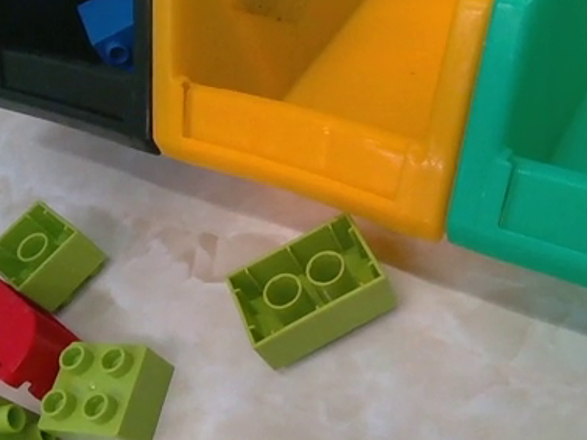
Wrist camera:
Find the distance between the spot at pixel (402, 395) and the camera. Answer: roughly 19.0 cm
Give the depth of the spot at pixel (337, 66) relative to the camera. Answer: roughly 28.4 cm
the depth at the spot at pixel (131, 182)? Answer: roughly 29.3 cm
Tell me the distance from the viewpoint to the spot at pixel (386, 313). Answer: roughly 20.9 cm
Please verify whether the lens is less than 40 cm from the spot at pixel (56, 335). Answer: yes
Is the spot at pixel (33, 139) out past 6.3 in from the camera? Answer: yes
